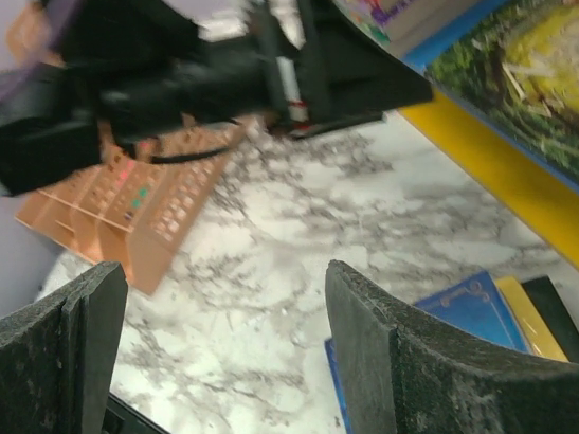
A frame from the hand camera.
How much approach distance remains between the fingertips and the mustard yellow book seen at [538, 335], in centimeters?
The mustard yellow book seen at [538, 335] is 6.4 cm ahead.
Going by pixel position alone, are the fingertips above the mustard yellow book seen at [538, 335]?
Yes.
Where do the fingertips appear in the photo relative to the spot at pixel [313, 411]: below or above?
The fingertips appear above the spot at pixel [313, 411] in the photo.
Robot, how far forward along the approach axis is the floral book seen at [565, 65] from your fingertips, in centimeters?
I'd say 20.0 cm.
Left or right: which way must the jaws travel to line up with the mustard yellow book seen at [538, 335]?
Hmm, right.
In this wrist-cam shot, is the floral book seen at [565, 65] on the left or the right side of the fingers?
Right for the floral book seen at [565, 65].
